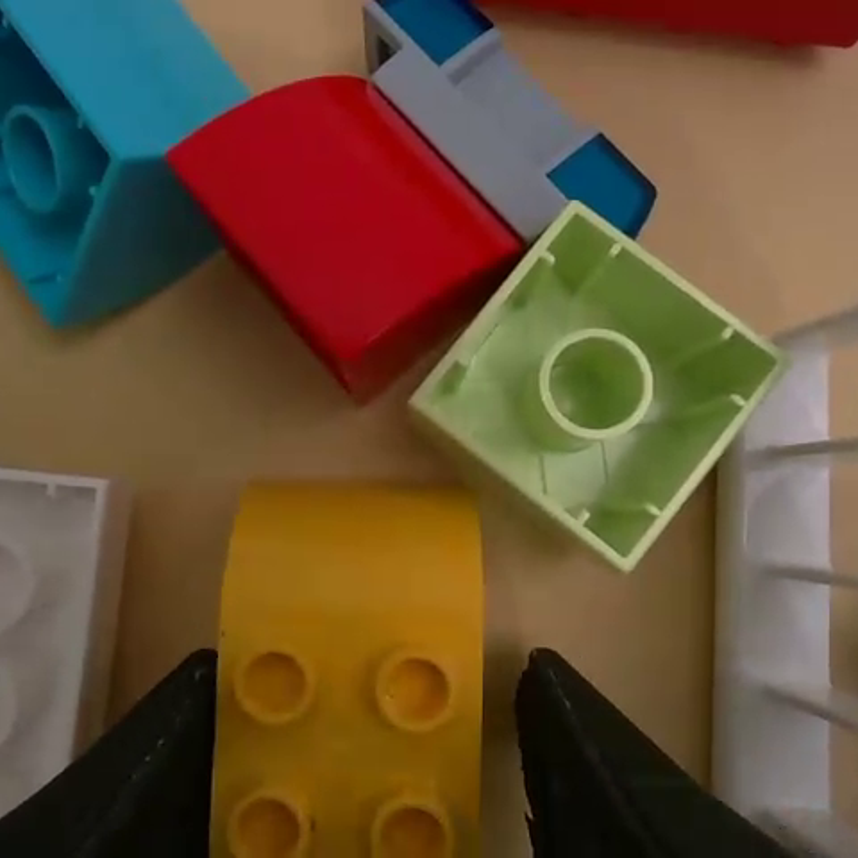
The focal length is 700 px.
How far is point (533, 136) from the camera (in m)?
0.10
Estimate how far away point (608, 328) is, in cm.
9.3
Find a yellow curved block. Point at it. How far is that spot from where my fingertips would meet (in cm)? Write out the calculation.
Where the fingertips would meet: at (369, 689), depth: about 9.5 cm
Yellow curved block: at (347, 714), depth: about 7.8 cm
Ahead = object depth - fingertip depth = 7.8 - 9.5 = -1.7 cm
Right of the fingertips: about -0.3 cm
Down from the fingertips: about -0.3 cm
Distance = sqrt(ahead^2 + right^2 + down^2) = sqrt((-1.7)^2 + (-0.3)^2 + (-0.3)^2) = 1.8 cm
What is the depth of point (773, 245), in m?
0.10
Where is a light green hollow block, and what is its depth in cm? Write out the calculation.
Pixel: (603, 383)
Opposite edges: (515, 494), (678, 276)
Size in pixels = sqrt((678 - 515)^2 + (494 - 276)^2) = 272 px
Real size: about 3.1 cm
Depth = focal length * real size / size in pixels = 700 * 3.1 / 272 = 8.0 cm
